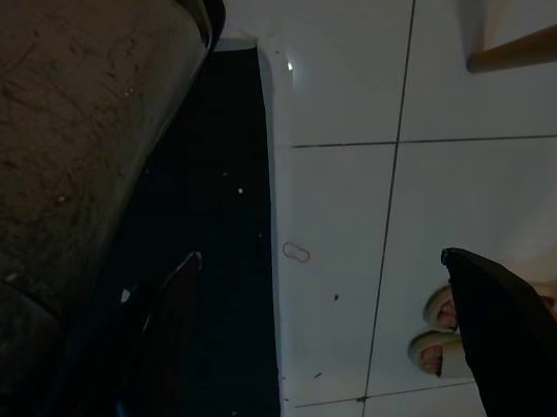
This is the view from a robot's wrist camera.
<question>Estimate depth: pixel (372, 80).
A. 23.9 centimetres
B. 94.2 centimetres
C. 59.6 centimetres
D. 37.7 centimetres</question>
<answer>C</answer>
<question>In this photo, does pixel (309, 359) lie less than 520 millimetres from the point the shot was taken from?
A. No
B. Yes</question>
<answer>A</answer>
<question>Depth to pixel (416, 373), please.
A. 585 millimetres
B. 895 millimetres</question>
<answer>B</answer>
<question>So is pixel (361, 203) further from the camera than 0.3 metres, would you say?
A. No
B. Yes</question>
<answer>B</answer>
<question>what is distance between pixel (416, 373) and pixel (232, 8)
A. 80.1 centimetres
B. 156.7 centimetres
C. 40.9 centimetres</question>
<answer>A</answer>
